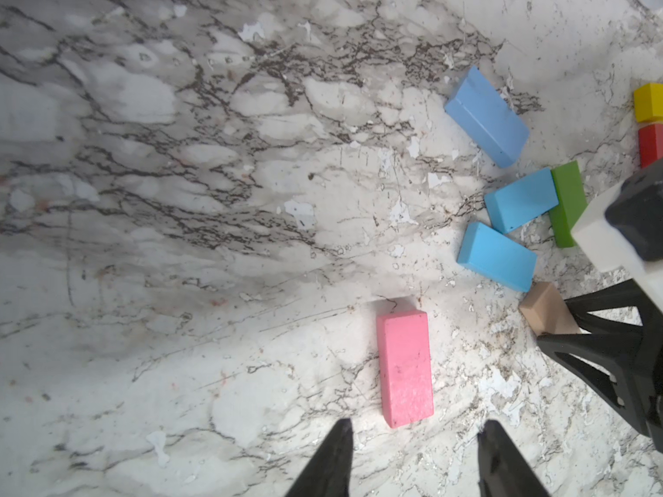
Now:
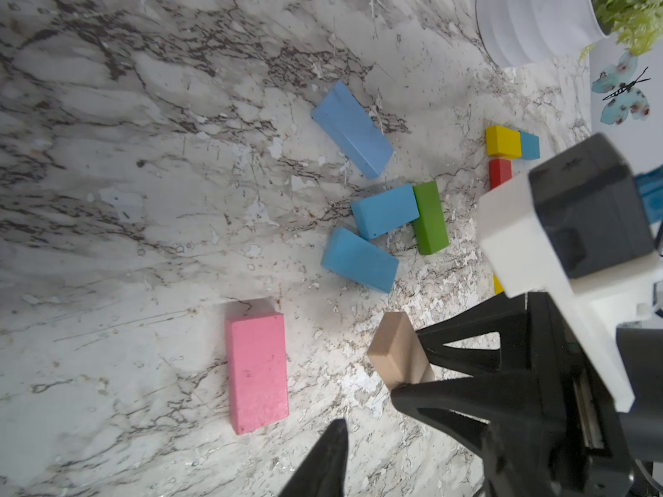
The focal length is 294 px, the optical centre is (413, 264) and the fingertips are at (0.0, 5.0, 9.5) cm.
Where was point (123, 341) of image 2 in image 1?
[302, 333]
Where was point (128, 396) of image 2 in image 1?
[307, 382]
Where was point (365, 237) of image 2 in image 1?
[501, 231]
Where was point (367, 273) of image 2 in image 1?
[502, 269]
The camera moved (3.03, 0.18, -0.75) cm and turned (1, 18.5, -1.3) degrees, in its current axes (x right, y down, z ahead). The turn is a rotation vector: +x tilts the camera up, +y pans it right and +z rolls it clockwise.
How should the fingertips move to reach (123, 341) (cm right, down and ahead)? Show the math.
Match in image 1: (302, 333)
Lens distortion: small
With the camera's turn undone = (302, 333) rotated by (-1, -18.5, 1.3) degrees = (170, 349)
Shift in x = 170 − 123 = 47 px
Pixels from centre = 170 − 413 = -243 px
Depth = (focal length × move right − pixels from centre × move ahead) / shift = (294 × 3.03 − (-243) × (-0.75)) / 47 = (890.82 − 182.25) / 47 = 708.57 / 47 = 15.1 cm
Right of the camera ≈ -15.0 cm
Down from the camera ≈ 3.7 cm
Offset = (right, down, depth) − fingertips = (-15.0, 3.7, 15.1) − (0.0, 5.0, 9.5) = (-15.0, -1.3, 5.6) cm
Between the fingers? no
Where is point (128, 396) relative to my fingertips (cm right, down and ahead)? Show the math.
Match in image 1: (307, 382)
Lens distortion: small
With the camera's turn undone = (307, 382) rotated by (-1, -18.5, 1.3) degrees = (175, 408)
Shift in x = 175 − 128 = 47 px
Pixels from centre = 175 − 413 = -238 px
Depth = (focal length × move right − pixels from centre × move ahead) / shift = (294 × 3.03 − (-238) × (-0.75)) / 47 = (890.82 − 178.5) / 47 = 712.32 / 47 = 15.2 cm
Right of the camera ≈ -14.9 cm
Down from the camera ≈ 6.4 cm
Offset = (right, down, depth) − fingertips = (-14.9, 6.4, 15.2) − (0.0, 5.0, 9.5) = (-14.9, 1.4, 5.7) cm
Between the fingers? no
